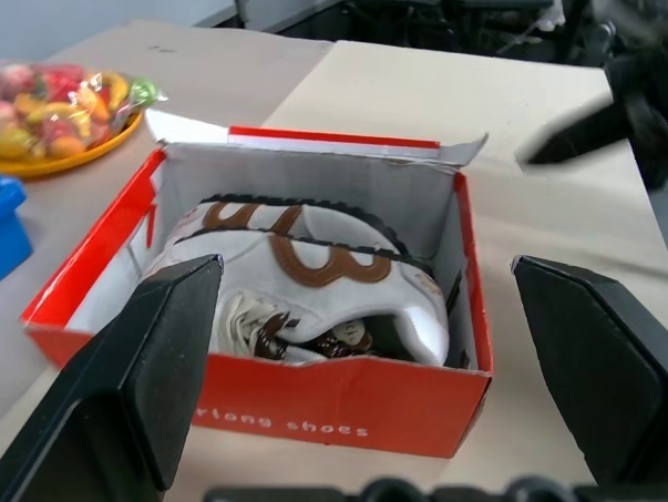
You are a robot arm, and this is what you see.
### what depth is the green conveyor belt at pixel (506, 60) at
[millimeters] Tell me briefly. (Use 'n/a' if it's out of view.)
n/a

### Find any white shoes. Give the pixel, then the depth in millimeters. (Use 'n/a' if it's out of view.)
(311, 287), 205 mm

